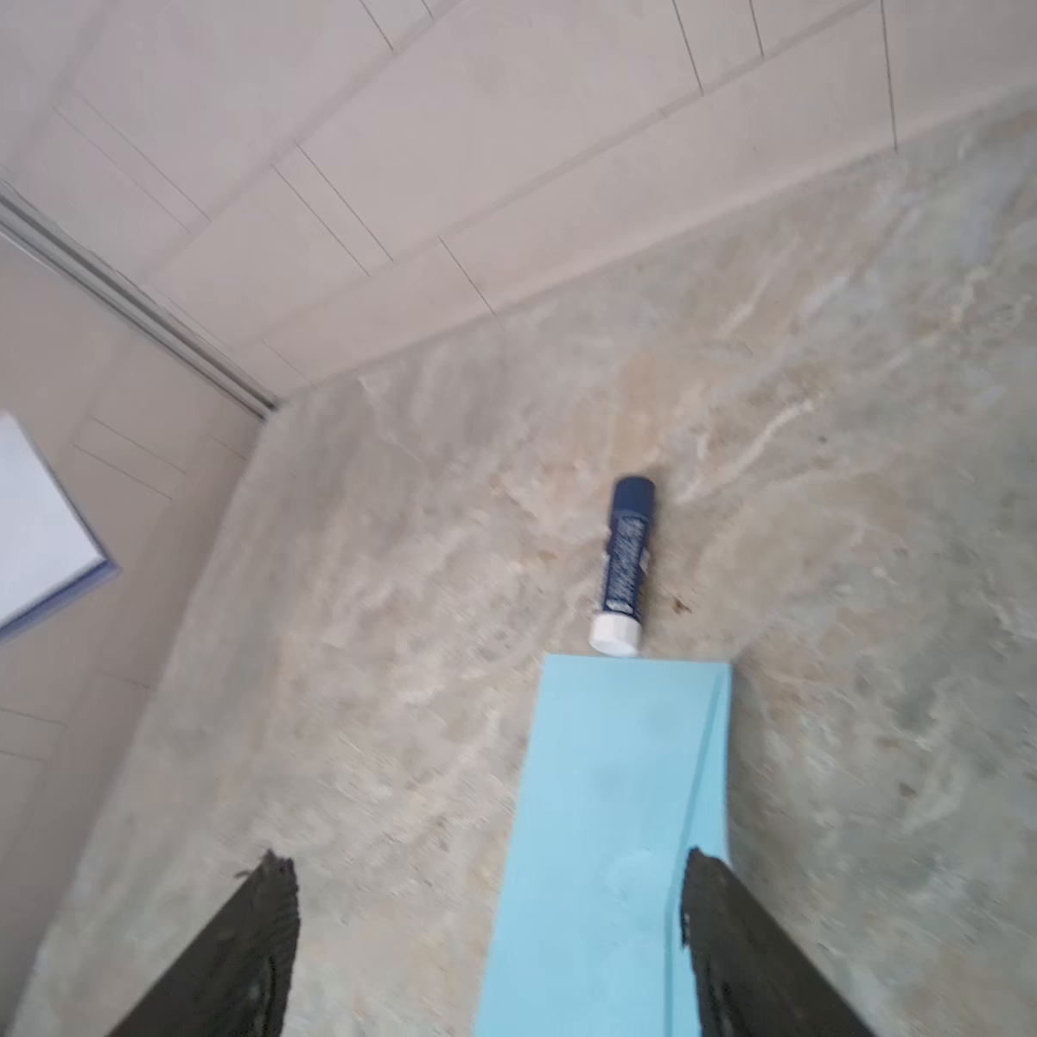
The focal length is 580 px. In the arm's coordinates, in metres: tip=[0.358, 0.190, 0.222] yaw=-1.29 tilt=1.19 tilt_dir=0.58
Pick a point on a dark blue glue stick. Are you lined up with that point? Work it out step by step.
Dark blue glue stick: pixel (613, 639)
Where the gripper would land, going straight down: (794, 956)
Gap right in the picture ≈ -0.044 m
Gap up in the picture ≈ 0.135 m
Picture right, in the arm's axes = (cos(yaw), sin(yaw)) = (cos(-1.29), sin(-1.29)) = (0.277, -0.961)
Picture up, in the arm's axes = (-sin(yaw), cos(yaw)) = (0.961, 0.277)
Move = gap right × picture right + gap up × picture up = -0.044 × (0.277, -0.961) + 0.135 × (0.961, 0.277) = (0.118, 0.080) m
New position = tip + move = (0.358, 0.190) + (0.118, 0.080) = (0.476, 0.270) m
Length of the move = √(0.118² + 0.080²) = 0.143 m
Lined up (within 0.02 m)? 0.143 ≥ 0.02, so no
